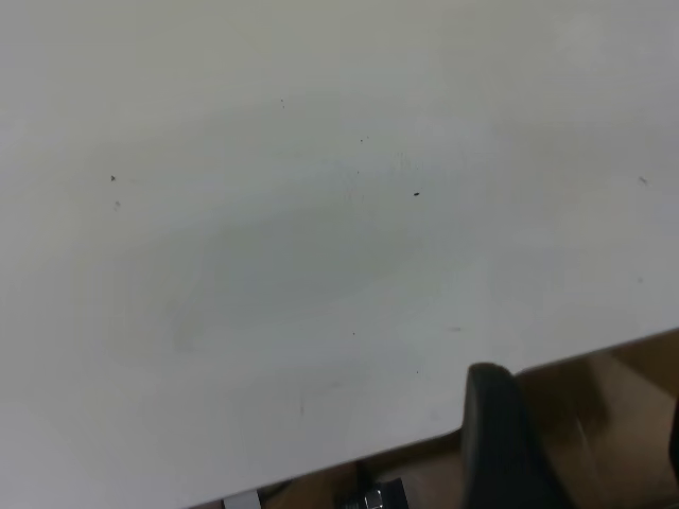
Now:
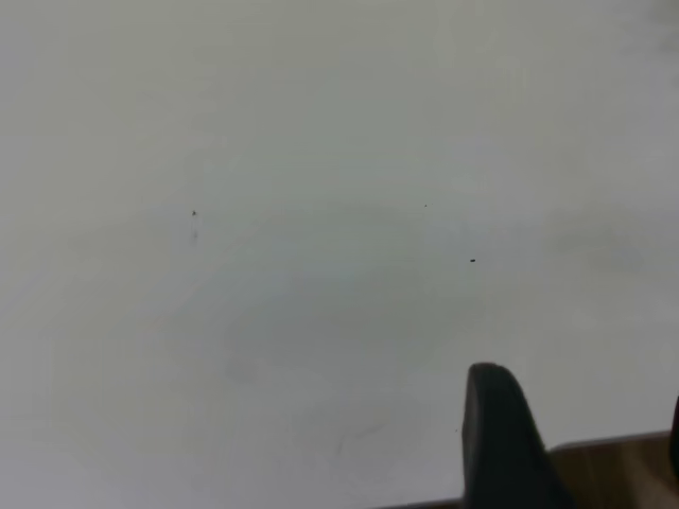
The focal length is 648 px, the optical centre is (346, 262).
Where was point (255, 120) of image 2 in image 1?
[162, 67]
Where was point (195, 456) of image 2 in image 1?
[155, 439]
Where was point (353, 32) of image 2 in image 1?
out of view
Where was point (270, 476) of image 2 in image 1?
[235, 447]
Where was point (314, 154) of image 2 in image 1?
[233, 98]
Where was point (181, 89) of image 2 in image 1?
[74, 41]
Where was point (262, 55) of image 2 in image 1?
out of view
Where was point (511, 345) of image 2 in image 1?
[463, 278]
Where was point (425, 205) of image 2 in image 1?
[359, 141]
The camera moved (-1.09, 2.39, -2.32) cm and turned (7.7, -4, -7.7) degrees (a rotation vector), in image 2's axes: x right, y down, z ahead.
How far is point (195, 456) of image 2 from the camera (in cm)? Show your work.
Same point in image 1: (155, 439)
Lens distortion: small
With the camera's turn undone = (155, 439) rotated by (-7.7, 4, 7.7) degrees = (168, 506)
Parallax in y = 506 - 456 = 50 px
Pixels from centre = 506 - 262 = 244 px
Depth = (focal length · move down - pixels from centre · move ahead) / parallax = (648 · 2.39 - 244 · (-2.32)) / 50 = (1548.72 - (-566.08)) / 50 = 2114.8 / 50 = 42.3 cm
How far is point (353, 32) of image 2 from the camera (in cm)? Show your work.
Same point in image 1: out of view, so can't triangulate
Depth ≈ 57.1 cm
